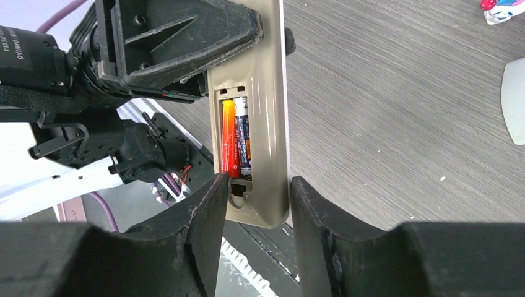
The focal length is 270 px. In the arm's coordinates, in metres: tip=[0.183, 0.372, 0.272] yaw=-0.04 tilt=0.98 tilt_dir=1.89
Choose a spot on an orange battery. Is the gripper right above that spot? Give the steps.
Orange battery: at (230, 162)
Spot straight below the gripper: (258, 179)
Offset right in the picture ≈ -0.010 m
Offset up in the picture ≈ 0.011 m
Picture right, in the arm's axes = (cos(yaw), sin(yaw)) = (cos(-0.04), sin(-0.04)) = (0.999, -0.040)
Picture up, in the arm's axes = (-sin(yaw), cos(yaw)) = (0.040, 0.999)
Move = offset right * picture right + offset up * picture up = -0.010 * (0.999, -0.040) + 0.011 * (0.040, 0.999) = (-0.010, 0.011) m
New position = tip + move = (0.183, 0.372) + (-0.010, 0.011) = (0.173, 0.383) m
Length of the move = sqrt((-0.010)^2 + 0.011^2) = 0.015 m
Lined up (within 0.02 m)? 0.015 < 0.02, so yes
